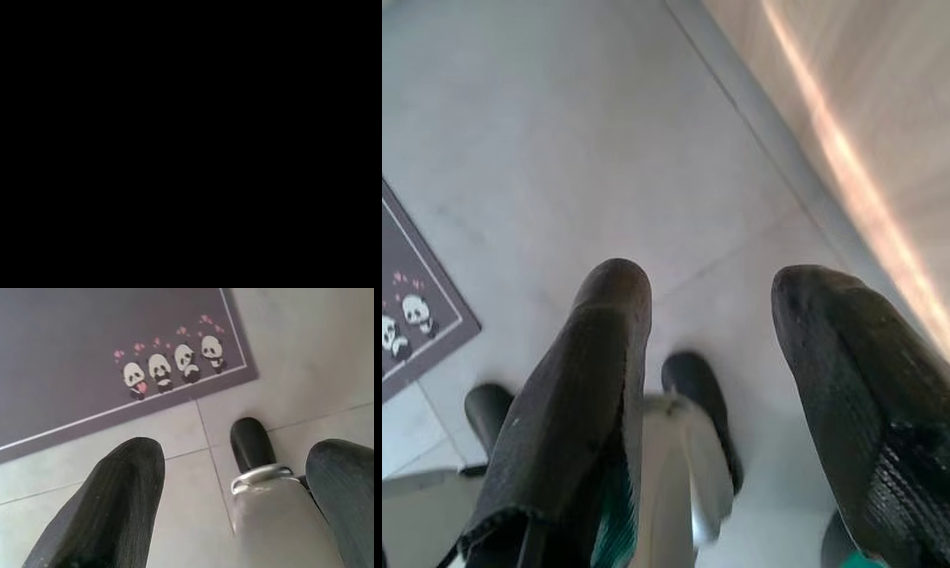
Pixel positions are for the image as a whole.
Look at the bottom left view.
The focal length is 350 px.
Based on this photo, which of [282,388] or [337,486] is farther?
[282,388]

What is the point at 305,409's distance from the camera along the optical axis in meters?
0.62

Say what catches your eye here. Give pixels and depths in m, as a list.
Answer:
- dark panda mat (69, 327): 0.643 m

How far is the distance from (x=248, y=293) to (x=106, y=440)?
37.7 cm

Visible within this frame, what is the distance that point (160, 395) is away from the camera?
64.2cm

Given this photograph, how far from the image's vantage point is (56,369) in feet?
2.15

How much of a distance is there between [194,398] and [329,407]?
252mm

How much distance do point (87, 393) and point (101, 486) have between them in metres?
0.61

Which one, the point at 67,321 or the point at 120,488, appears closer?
the point at 120,488

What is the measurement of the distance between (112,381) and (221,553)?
1.281ft

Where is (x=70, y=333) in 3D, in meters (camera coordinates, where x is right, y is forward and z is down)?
(-0.213, 0.644, -0.175)

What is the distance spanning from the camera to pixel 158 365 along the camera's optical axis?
0.64m

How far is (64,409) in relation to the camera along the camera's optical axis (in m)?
0.66

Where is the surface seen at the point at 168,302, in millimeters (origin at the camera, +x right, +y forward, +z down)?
(-33, 621, -227)

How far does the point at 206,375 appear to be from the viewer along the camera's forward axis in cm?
63.1

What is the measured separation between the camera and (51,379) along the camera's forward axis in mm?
659

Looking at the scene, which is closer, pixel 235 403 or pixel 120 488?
pixel 120 488

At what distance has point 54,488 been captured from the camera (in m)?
0.69
